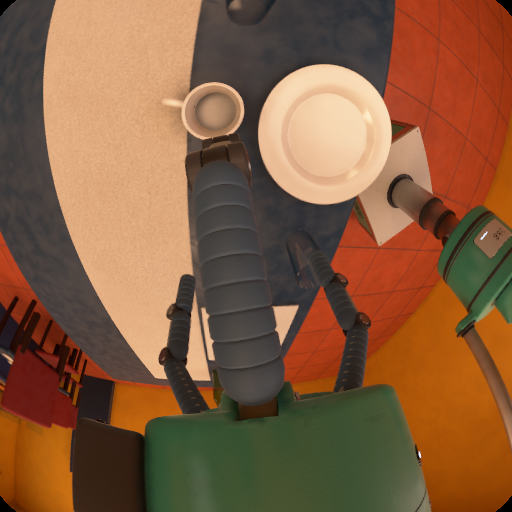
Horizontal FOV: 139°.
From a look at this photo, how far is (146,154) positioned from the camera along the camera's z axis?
0.29 meters

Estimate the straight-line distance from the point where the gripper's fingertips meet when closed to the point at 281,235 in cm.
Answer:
27.7

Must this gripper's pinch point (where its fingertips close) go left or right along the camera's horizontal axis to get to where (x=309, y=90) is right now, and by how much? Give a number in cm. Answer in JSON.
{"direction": "right", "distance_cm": 9.3}

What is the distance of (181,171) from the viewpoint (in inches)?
12.74

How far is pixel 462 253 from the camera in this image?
1.450 feet

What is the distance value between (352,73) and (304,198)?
0.25 meters

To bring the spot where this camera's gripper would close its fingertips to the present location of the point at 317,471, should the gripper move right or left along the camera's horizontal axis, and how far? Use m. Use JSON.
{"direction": "right", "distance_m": 0.021}

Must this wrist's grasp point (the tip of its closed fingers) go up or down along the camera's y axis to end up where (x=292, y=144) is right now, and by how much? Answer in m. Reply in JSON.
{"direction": "up", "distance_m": 0.171}

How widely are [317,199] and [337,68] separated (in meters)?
0.24

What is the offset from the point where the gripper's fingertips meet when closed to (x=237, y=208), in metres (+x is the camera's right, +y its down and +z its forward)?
(0.005, 0.006, -0.127)

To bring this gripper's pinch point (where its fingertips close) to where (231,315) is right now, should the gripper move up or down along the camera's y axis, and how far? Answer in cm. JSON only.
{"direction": "down", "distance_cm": 2.9}

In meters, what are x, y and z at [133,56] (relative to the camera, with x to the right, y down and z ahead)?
(-0.188, -0.306, 0.180)

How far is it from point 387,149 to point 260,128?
0.821ft

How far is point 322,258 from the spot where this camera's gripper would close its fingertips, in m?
0.07

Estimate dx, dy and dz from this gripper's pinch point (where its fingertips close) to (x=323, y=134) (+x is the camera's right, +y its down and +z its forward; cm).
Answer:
(12.6, -19.3, 13.6)

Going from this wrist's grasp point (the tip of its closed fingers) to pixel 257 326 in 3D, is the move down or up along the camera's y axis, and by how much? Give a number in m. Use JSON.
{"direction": "down", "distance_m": 0.031}

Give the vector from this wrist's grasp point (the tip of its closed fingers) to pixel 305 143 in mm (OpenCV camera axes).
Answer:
(94, -175, 145)

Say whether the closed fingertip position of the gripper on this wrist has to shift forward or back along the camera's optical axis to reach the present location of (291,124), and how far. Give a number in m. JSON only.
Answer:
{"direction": "forward", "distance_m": 0.121}

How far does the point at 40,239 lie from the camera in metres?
0.34

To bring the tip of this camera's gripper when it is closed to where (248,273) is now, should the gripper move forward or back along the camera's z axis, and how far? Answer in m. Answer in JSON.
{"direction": "back", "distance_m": 0.131}
